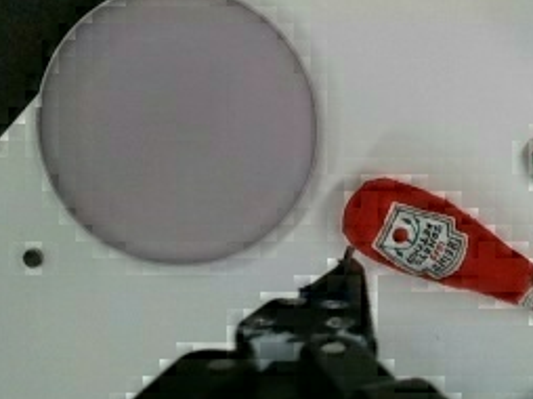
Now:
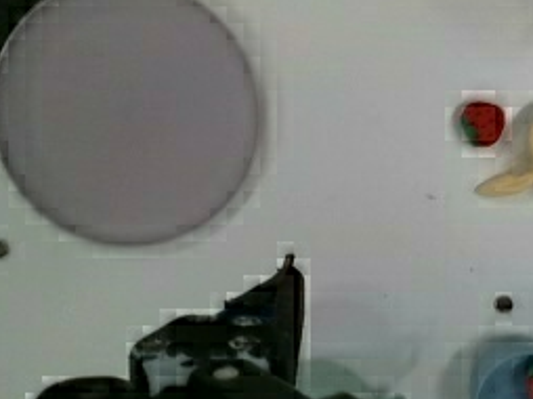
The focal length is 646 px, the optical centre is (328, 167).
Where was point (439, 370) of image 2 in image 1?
hidden
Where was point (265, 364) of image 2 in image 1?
on the gripper
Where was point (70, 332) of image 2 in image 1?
out of view
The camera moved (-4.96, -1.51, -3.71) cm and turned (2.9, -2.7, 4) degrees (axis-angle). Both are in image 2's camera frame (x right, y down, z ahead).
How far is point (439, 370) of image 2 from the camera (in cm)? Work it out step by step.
In image 1: hidden, so can't triangulate
Depth by eye ≈ 58.3 cm
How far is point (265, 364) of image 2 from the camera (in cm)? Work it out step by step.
In image 1: it moves with the camera, so can't triangulate
Depth by eye ≈ 10.7 cm
